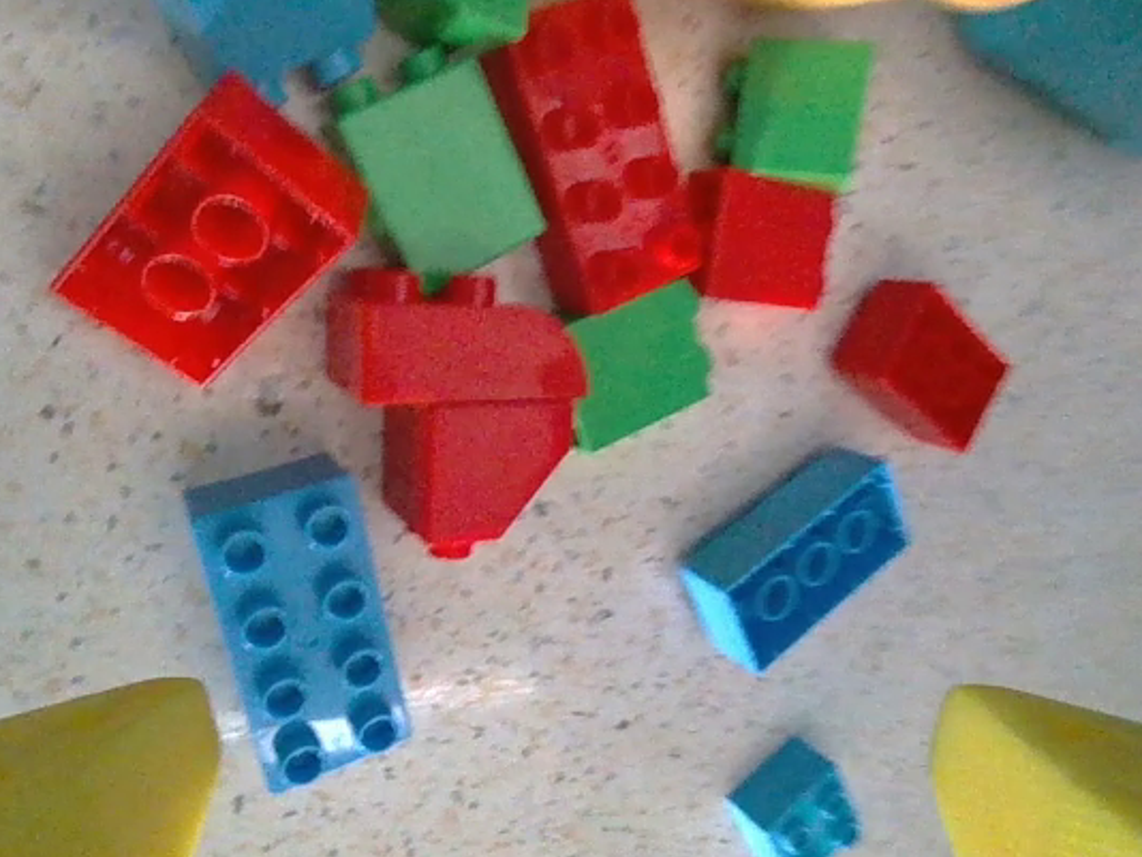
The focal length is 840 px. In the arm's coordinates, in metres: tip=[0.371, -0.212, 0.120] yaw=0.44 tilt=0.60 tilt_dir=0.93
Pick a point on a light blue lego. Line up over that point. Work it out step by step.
Light blue lego: at (276, 533)
Where the gripper would land: (352, 519)
Error right in the image ≈ -0.014 m
Error up in the image ≈ -0.001 m
Image right, in the arm's axes = (cos(yaw), sin(yaw)) = (cos(0.44), sin(0.44)) = (0.905, 0.426)
Image up, in the arm's axes = (-sin(yaw), cos(yaw)) = (-0.426, 0.905)
Move = error right · image right + error up · image up = -0.014 · (0.905, 0.426) + (-0.001) · (-0.426, 0.905) = (-0.012, -0.007) m
New position = tip + move = (0.371, -0.212) + (-0.012, -0.007) = (0.359, -0.219) m
Length of the move = √((-0.012)² + (-0.007)²) = 0.014 m
Lined up to begin with (within 0.02 m)? 0.014 < 0.02, so yes
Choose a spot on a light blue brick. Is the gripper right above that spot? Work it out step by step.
Light blue brick: at (796, 817)
Where the gripper would land: (352, 519)
Error right in the image ≈ 0.133 m
Error up in the image ≈ -0.120 m
Image right, in the arm's axes = (cos(yaw), sin(yaw)) = (cos(0.44), sin(0.44)) = (0.905, 0.426)
Image up, in the arm's axes = (-sin(yaw), cos(yaw)) = (-0.426, 0.905)
Move = error right · image right + error up · image up = 0.133 · (0.905, 0.426) + (-0.120) · (-0.426, 0.905) = (0.171, -0.052) m
New position = tip + move = (0.371, -0.212) + (0.171, -0.052) = (0.542, -0.264) m
Length of the move = √(0.171² + (-0.052)²) = 0.179 m
Lined up (within 0.02 m)? 0.179 ≥ 0.02, so no
